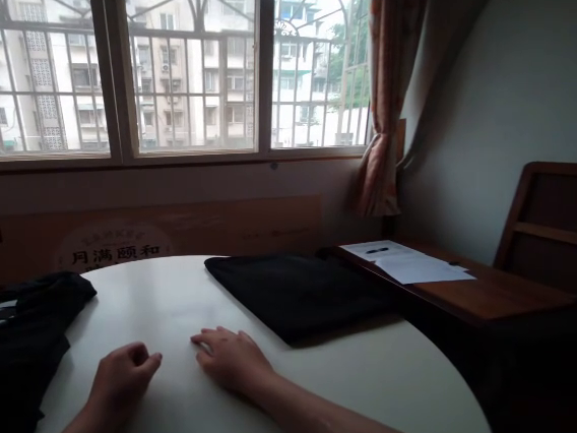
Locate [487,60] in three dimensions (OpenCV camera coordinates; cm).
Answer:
(79.4, -86.5, 157.5)

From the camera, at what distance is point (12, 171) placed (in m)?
1.202

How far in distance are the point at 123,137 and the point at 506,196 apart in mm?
1691

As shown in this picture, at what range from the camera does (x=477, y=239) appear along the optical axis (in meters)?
1.793

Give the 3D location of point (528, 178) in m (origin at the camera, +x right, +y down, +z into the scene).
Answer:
(0.915, -0.215, 1.613)

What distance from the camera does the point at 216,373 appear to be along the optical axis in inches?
17.99

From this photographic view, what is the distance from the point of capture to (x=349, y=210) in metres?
2.140

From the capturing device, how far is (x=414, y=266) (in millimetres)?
1554

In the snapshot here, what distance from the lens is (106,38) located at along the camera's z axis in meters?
1.150

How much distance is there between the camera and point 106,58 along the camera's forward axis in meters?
1.183

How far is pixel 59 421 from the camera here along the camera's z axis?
36.2cm

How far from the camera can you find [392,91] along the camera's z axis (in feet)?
5.901

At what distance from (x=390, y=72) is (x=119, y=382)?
77.44 inches

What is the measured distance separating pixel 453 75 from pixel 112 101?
1.590 metres

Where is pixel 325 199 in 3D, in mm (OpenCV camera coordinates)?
(214, -143, 2170)
